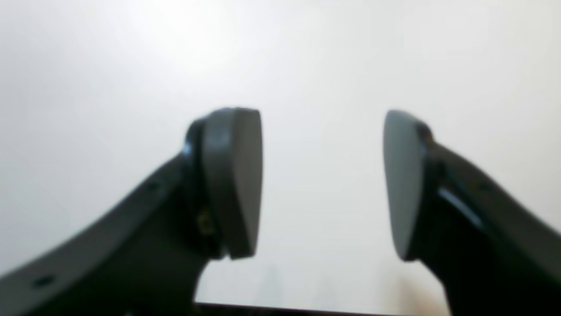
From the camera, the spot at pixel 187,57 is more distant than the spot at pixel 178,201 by 0.151 m.
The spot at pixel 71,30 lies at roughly 0.251 m from the camera.
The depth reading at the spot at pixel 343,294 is 0.210 m.
